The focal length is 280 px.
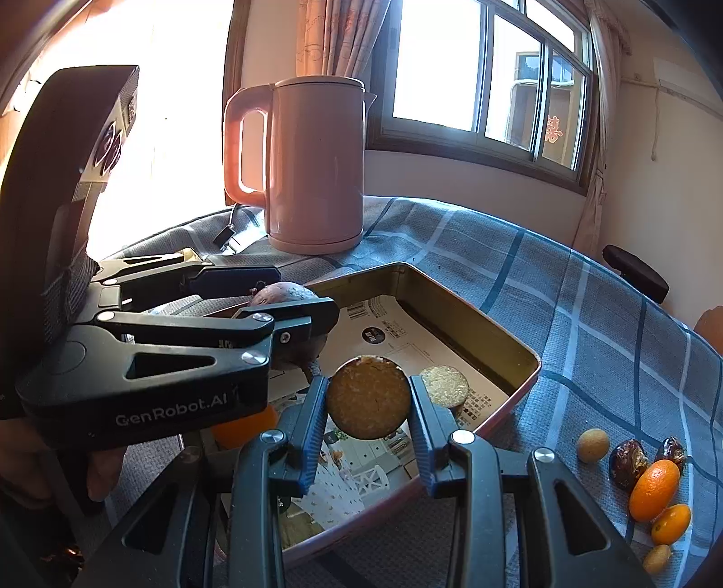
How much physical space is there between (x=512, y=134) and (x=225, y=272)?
69.21 inches

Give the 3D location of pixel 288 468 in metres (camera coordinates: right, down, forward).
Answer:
(-0.022, 0.045, 0.068)

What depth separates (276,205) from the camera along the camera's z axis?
32.7 cm

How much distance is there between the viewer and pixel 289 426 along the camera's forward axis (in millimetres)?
85

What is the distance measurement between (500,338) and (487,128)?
1502 millimetres

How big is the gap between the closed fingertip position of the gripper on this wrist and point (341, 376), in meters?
0.03

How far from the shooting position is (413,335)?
23.0cm

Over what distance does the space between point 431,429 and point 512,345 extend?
0.12 metres

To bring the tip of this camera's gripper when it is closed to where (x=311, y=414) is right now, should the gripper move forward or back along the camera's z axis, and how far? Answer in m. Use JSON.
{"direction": "back", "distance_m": 0.039}

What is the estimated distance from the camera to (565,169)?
4.637 feet

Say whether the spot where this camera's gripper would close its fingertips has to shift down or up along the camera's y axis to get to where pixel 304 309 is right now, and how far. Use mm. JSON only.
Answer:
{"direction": "up", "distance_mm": 38}

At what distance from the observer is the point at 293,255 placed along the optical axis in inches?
13.32

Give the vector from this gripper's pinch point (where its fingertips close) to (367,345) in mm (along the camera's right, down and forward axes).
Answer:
(1, -10, 87)

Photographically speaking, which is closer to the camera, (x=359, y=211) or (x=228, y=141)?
(x=228, y=141)

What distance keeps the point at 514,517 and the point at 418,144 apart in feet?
4.05

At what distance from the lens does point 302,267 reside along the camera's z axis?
30.7cm

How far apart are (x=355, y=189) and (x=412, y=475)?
12.75 inches

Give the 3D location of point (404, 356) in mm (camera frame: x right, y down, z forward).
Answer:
(30, 35, 211)

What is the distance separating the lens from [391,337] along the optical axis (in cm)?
22.6

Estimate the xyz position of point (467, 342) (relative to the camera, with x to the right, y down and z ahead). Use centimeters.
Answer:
(8.1, 2.5, 20.8)

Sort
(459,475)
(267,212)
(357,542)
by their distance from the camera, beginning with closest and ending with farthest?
(459,475) < (357,542) < (267,212)

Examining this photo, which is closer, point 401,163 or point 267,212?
point 267,212

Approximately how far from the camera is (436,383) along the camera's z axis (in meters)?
0.15

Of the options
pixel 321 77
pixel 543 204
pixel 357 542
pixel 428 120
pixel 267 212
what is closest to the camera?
pixel 357 542

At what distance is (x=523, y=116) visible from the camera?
1154 mm

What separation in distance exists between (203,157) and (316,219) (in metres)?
0.85
